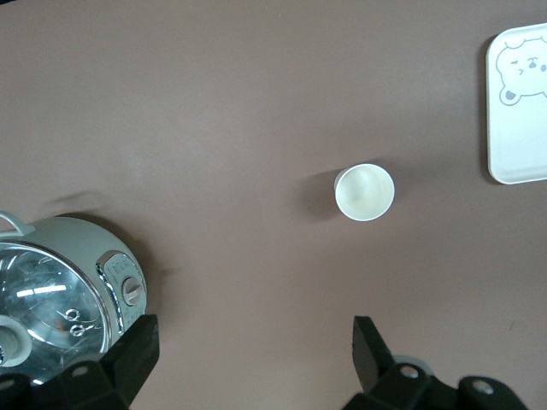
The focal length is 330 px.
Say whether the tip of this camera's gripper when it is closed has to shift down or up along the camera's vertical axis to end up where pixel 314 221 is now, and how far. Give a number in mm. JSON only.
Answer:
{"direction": "up", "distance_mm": 41}

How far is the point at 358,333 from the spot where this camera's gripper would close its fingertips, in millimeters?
53

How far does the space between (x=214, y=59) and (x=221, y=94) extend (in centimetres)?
5.1

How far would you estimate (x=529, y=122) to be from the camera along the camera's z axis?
1.618 feet

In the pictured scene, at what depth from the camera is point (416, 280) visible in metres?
0.549

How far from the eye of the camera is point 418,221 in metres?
0.530

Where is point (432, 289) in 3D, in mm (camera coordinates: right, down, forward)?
(262, 135, 551)

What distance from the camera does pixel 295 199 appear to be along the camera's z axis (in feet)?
1.730

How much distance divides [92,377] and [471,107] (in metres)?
0.563

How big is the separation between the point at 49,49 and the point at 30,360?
18.27 inches

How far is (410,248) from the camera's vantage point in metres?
0.539

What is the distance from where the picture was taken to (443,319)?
562 mm

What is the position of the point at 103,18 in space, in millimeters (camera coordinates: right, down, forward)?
(-252, -279, 481)

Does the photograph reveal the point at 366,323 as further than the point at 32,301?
No

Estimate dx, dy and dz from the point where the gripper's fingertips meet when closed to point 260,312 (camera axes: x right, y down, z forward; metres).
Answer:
(-0.017, 0.115, 0.402)

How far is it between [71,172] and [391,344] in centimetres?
60.6

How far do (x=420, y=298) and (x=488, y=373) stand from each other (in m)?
0.194

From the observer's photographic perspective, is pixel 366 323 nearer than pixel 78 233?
Yes

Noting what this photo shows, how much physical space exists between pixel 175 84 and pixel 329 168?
266mm

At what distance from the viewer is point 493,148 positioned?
50.1 centimetres

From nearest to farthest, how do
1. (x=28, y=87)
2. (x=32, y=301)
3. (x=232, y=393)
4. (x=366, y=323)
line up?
1. (x=366, y=323)
2. (x=32, y=301)
3. (x=28, y=87)
4. (x=232, y=393)

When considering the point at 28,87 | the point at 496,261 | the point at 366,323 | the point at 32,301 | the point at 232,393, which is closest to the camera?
the point at 366,323

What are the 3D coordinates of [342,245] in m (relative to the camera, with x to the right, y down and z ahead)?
(0.108, 0.060, 0.541)

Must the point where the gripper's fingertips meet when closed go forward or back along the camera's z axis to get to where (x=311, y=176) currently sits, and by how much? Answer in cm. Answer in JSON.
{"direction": "forward", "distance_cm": 35.6}

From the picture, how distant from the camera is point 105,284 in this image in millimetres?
441

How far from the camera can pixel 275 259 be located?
547 millimetres

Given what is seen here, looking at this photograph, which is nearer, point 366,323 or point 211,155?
point 366,323
